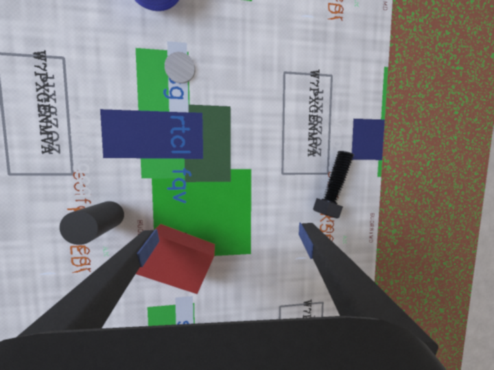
If the gripper were to line up with the bolt, would it shift left or right?
Answer:
Right
For the hand to aim right at the block, up or down according to its camera?
Answer:
Down
Find the left/right offset of the cap at [90, 222] relative to the tips of the gripper. Give it in centimetres.
Answer:
Left 7 cm
Find the offset of the coin at [180, 67] from the fingertip point, expressed in the gripper frame. Give it in centimetres.
Answer:
Left 3 cm; up 9 cm; forward 5 cm
what move, relative to the hand itself, reaches pixel [145, 173]
Give it in centimetres.
Answer:
Left 6 cm; up 3 cm; forward 3 cm
